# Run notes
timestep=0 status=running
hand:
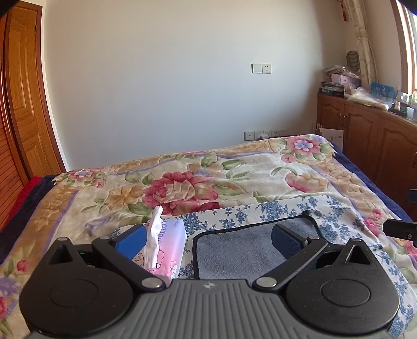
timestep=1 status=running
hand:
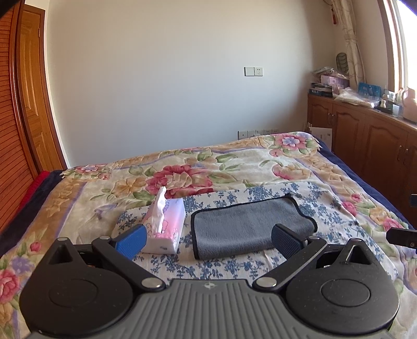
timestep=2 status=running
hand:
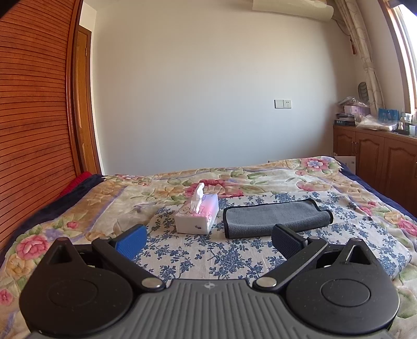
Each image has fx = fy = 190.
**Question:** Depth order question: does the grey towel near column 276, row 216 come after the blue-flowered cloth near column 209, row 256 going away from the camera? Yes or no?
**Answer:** yes

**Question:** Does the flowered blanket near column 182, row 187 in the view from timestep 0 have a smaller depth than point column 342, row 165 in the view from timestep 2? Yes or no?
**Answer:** yes

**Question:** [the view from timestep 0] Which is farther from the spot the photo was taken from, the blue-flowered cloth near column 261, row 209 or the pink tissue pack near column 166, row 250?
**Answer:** the blue-flowered cloth

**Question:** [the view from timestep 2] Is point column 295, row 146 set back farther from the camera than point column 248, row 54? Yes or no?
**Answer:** yes

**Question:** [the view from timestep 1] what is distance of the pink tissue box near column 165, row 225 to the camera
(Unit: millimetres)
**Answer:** 412 millimetres

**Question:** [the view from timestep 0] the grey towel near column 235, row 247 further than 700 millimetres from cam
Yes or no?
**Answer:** no

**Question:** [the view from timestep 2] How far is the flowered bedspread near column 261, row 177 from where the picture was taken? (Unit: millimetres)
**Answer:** 948 millimetres

